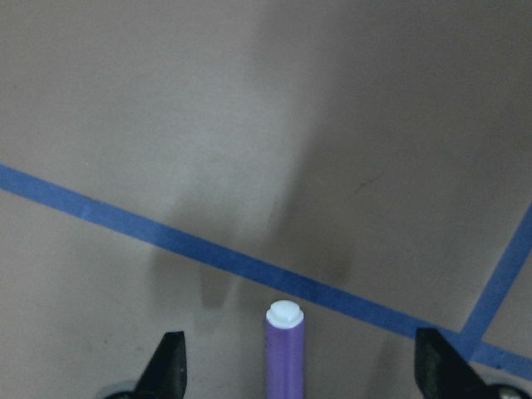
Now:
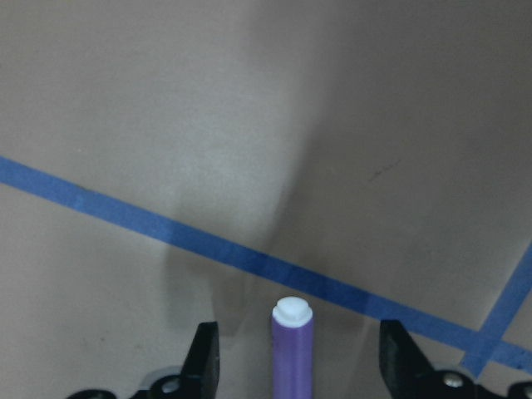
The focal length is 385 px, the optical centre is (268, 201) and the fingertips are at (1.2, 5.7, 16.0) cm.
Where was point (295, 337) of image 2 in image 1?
[287, 339]
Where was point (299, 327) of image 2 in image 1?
[291, 328]
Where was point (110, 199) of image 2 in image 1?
[114, 209]
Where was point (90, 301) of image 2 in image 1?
[94, 305]
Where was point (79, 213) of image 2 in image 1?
[85, 222]
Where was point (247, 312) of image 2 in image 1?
[242, 315]
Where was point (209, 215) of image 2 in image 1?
[206, 224]
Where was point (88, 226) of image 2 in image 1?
[94, 234]
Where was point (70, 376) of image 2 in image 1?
[74, 378]
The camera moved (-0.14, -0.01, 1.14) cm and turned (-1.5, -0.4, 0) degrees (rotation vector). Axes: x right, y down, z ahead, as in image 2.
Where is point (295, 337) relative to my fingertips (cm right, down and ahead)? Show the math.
In image 1: (287, 339)
Lens distortion: small
Corrected for the turn = (287, 339) rotated by (1.5, 0.4, 0) degrees = (290, 328)
Parallax in y = 328 - 337 = -9 px, too small to triangulate
Depth: about 14.8 cm
Right of the camera = (x - centre x) * depth / focal length = (295 - 268) * 14.8 / 385 = 1.0 cm
Down from the camera = (y - centre y) * depth / focal length = (337 - 201) * 14.8 / 385 = 5.2 cm
Offset = (right, down, depth) - fingertips = (1.0, 5.2, 14.8) - (1.2, 5.7, 16.0) = (-0.2, -0.5, -1.2) cm
Between the fingers? yes
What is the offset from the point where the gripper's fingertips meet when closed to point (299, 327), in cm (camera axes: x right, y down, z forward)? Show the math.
In image 1: (291, 328)
Lens distortion: small
Corrected for the turn = (291, 328) rotated by (1.5, 0.4, 0) degrees = (293, 317)
Parallax in y = 317 - 327 = -10 px
Pixels from centre = 317 - 201 = 116 px
Depth = (focal length * move down - pixels from centre * move ahead) / parallax = (385 * (-0.01) - 116 * 1.14) / (-10) = (-3.85 - 132.24) / (-10) = -136.09 / (-10) = 13.6 cm
Right of the camera = (x - centre x) * depth / focal length = (299 - 268) * 13.6 / 385 = 1.1 cm
Down from the camera = (y - centre y) * depth / focal length = (327 - 201) * 13.6 / 385 = 4.5 cm
Offset = (right, down, depth) - fingertips = (1.1, 4.5, 13.6) - (1.2, 5.7, 16.0) = (-0.1, -1.2, -2.4) cm
Between the fingers? maybe
